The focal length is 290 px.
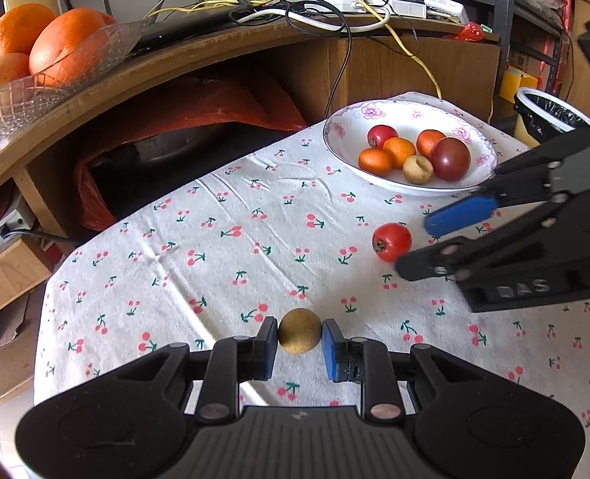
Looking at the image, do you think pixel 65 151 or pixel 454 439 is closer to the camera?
pixel 454 439

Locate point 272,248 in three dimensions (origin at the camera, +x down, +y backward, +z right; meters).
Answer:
(0.007, -0.216, -0.016)

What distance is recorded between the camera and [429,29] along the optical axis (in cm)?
34.1

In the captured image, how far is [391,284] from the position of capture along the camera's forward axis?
18.7 centimetres

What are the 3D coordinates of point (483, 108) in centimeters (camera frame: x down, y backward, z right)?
(-29.7, -49.9, 41.4)

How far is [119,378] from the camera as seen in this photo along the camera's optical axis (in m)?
0.07

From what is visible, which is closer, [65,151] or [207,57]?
[207,57]

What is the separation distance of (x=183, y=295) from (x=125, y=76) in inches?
7.65

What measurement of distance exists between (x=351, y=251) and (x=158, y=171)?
0.28m

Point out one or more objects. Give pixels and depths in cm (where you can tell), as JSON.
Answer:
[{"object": "bin", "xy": [548, 115]}, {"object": "small round tan fruit", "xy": [299, 331], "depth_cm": 13.8}]

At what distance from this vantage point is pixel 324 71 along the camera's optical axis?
0.37 m

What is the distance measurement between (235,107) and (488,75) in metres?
0.52

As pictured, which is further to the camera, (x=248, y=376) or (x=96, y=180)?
(x=96, y=180)

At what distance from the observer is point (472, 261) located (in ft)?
0.39

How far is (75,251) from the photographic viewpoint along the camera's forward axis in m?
0.23

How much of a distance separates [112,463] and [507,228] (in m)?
0.15

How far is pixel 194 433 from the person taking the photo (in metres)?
0.05

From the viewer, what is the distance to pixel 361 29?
0.27 meters
